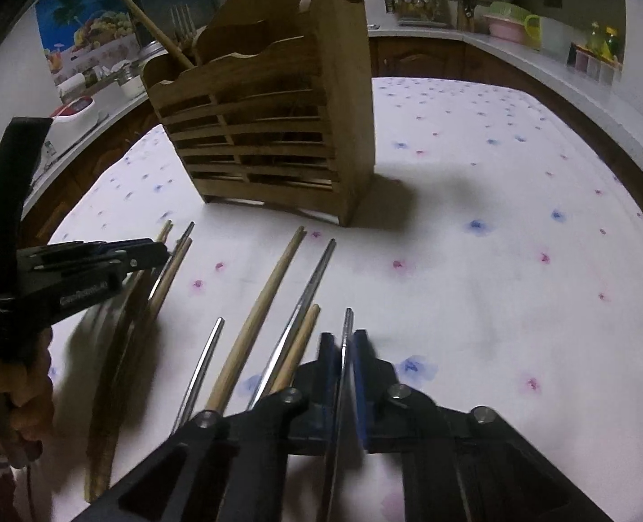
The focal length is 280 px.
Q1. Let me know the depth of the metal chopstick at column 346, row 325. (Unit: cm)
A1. Around 12.9 cm.

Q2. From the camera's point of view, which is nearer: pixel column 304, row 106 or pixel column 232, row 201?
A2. It looks like pixel column 304, row 106 is nearer.

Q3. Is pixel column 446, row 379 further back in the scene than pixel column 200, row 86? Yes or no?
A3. no

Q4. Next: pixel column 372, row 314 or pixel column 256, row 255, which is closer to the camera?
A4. Closer: pixel column 372, row 314

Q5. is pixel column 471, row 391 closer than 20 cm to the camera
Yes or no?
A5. yes

